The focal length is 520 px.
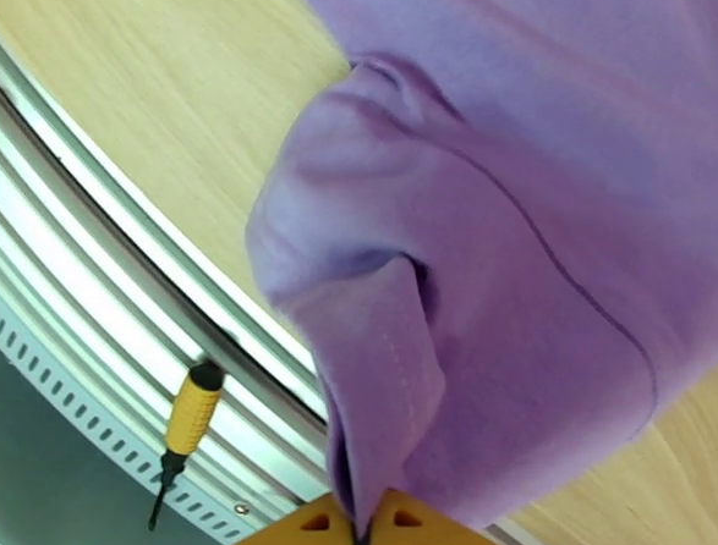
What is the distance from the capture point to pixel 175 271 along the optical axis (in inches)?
9.29

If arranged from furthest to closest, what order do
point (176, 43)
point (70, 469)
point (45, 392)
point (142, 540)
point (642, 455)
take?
point (142, 540) > point (70, 469) > point (45, 392) > point (642, 455) > point (176, 43)

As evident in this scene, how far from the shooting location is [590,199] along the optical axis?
0.198 meters

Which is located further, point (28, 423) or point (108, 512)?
point (108, 512)

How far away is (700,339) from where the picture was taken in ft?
0.684

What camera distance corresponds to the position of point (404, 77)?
0.602 ft

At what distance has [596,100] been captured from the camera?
0.585ft

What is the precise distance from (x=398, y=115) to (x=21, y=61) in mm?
189

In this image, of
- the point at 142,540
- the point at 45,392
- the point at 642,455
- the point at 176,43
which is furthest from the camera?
the point at 142,540

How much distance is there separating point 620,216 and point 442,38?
106 millimetres

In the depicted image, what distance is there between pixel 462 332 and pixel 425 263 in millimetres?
36

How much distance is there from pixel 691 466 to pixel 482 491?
0.530ft

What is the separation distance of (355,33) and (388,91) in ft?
0.087

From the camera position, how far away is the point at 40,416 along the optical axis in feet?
0.951

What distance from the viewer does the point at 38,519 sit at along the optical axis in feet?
1.169

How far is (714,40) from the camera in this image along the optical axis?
0.535 ft

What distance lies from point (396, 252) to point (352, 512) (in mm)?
113

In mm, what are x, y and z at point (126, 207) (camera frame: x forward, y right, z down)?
(226, -110, -31)

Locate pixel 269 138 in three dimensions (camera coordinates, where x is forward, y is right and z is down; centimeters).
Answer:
(20.4, -3.6, -5.4)

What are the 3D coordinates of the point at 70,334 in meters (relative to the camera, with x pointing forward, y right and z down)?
(0.256, -0.163, 0.036)

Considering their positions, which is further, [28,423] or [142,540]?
[142,540]

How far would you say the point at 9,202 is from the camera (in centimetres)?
22.9

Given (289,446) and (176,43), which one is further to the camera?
(289,446)
